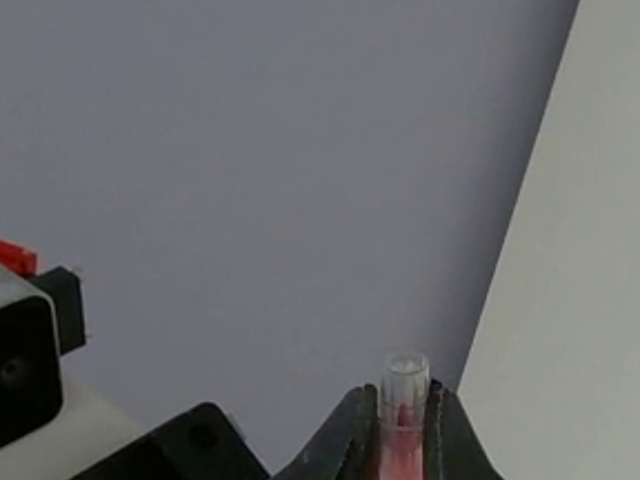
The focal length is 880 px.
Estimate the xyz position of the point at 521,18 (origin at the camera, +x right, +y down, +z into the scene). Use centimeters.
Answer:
(19.3, -21.2, 83.7)

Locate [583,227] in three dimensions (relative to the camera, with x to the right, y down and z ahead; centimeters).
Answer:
(21.3, -1.0, 69.2)

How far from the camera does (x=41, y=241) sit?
68.8 cm

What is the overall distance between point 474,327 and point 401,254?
104 mm

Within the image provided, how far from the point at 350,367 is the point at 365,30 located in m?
0.297

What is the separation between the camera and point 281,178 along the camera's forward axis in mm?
754

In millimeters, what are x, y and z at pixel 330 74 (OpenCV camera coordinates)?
(10, -141, 769)

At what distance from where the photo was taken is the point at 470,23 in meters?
0.817

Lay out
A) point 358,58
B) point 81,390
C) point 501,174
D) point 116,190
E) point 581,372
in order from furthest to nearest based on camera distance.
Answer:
1. point 501,174
2. point 358,58
3. point 116,190
4. point 581,372
5. point 81,390

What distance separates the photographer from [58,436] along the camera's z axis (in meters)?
0.236

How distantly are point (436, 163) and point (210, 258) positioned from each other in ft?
0.743

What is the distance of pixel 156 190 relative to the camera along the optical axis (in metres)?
0.718

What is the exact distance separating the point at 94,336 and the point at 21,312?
494mm

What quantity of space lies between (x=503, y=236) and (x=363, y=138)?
0.167 meters

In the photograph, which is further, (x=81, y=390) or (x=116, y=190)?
(x=116, y=190)

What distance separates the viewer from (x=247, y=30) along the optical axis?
74.4 centimetres

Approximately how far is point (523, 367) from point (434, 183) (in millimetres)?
198

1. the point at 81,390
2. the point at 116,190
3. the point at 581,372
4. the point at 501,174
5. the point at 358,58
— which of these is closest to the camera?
the point at 81,390

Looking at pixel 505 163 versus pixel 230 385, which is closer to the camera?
pixel 230 385

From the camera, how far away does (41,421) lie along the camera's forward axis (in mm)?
235

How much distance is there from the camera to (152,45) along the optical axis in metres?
0.716

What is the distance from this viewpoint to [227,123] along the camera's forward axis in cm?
73.7

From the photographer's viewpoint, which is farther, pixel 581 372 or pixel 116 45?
pixel 116 45
